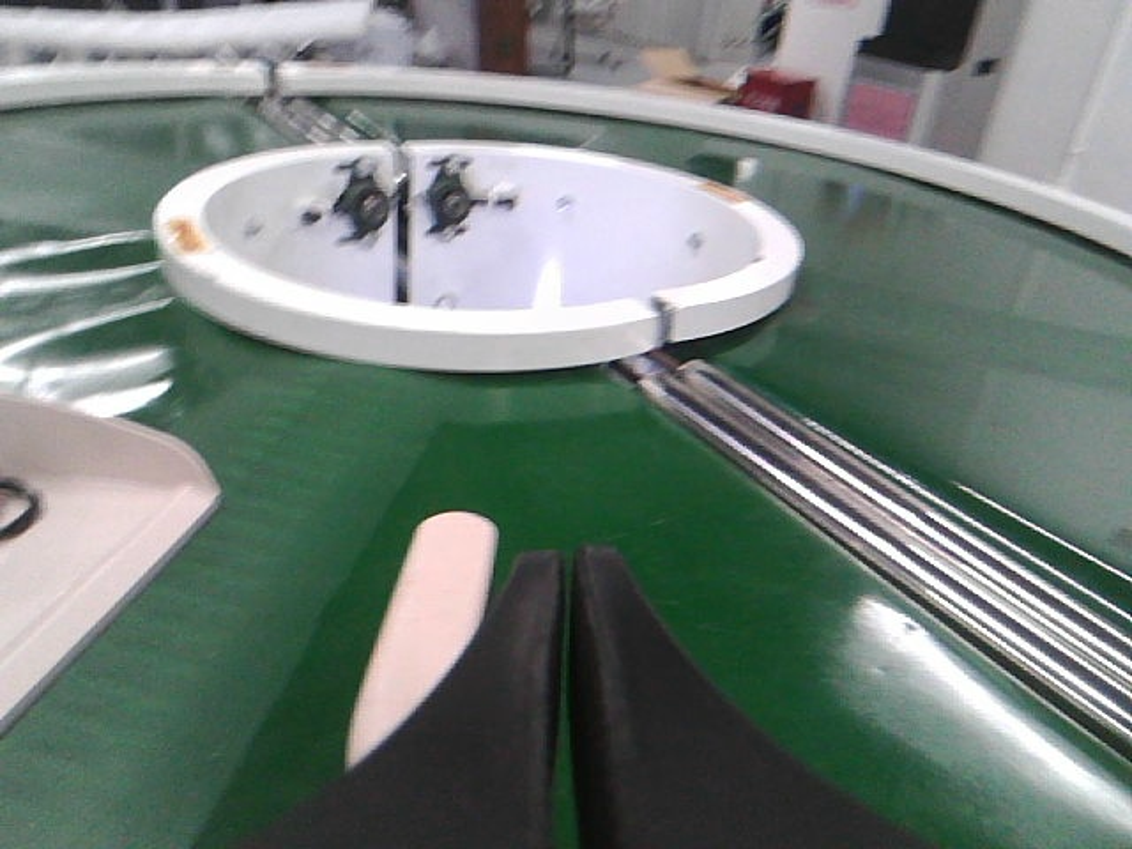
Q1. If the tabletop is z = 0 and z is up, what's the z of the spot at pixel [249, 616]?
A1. Its height is 0.0 cm.

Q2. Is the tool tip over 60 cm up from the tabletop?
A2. nope

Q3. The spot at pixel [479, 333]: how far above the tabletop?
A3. Its height is 3.7 cm.

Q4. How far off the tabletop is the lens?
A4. The camera is at 30.7 cm.

